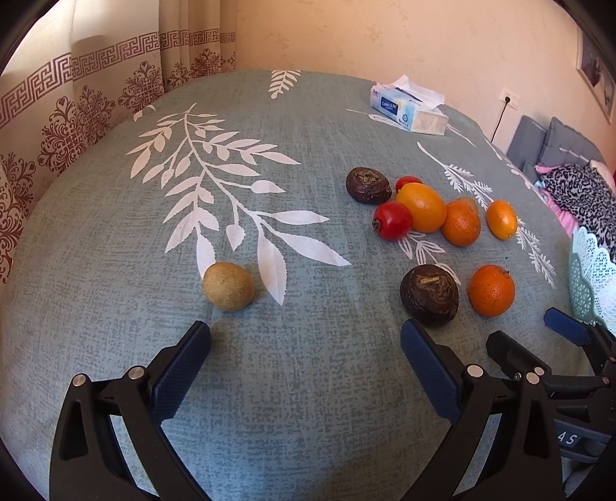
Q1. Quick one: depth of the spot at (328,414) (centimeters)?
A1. 9.5 centimeters

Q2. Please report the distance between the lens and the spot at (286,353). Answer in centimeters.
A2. 11.4 centimeters

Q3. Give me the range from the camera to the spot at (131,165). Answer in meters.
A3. 0.198 meters

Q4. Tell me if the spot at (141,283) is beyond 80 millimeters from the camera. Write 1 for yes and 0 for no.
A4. 1

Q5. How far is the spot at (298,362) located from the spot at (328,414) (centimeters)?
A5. 3.1 centimeters

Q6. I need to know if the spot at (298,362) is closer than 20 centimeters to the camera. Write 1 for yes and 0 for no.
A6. 1

